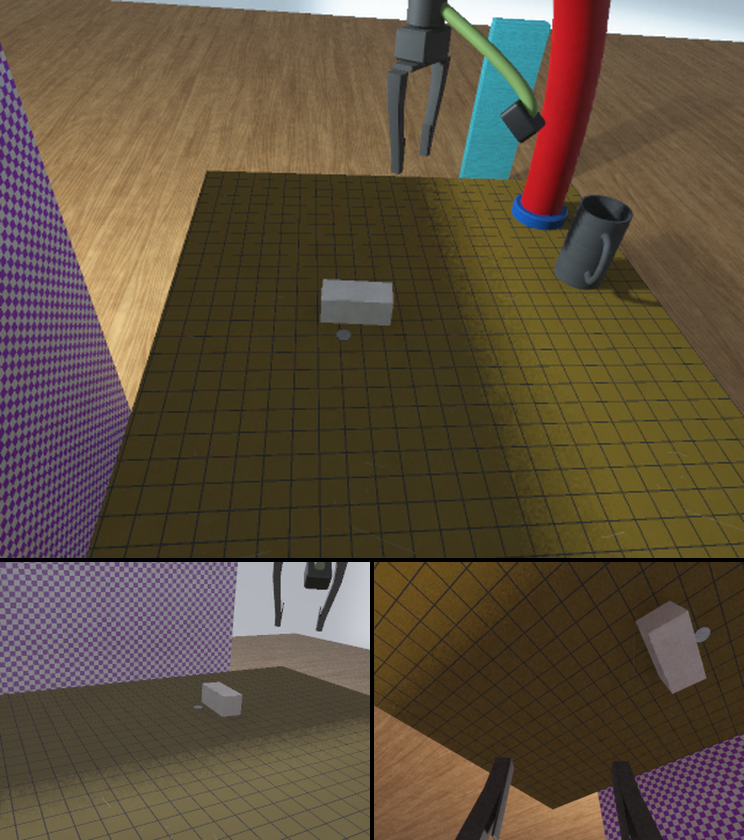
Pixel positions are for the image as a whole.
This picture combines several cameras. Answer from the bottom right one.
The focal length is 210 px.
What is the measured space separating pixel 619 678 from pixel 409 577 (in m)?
0.25

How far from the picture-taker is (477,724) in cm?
32.7

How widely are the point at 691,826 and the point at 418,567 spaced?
0.73m

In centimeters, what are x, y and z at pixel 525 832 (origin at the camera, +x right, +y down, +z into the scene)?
(-36.0, 143.7, 232.0)

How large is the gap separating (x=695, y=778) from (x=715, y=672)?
449mm

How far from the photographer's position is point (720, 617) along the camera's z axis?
236 millimetres

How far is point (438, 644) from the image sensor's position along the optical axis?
0.25 m

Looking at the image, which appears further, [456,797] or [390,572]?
[456,797]

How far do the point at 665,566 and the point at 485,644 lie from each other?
0.20 meters

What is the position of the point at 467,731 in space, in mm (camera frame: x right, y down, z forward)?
(-146, 49, 336)

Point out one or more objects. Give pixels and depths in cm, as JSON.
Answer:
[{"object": "block", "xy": [672, 646], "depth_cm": 21.3}, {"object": "coin", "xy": [702, 633], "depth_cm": 24.5}]

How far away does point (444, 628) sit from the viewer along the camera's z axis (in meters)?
0.24

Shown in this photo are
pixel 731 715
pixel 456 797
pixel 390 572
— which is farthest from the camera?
pixel 456 797

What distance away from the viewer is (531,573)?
0.21 m

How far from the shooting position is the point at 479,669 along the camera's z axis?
26.9cm

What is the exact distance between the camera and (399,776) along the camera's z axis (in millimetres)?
1636

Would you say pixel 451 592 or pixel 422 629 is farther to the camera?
pixel 422 629

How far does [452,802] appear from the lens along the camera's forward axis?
188.8cm
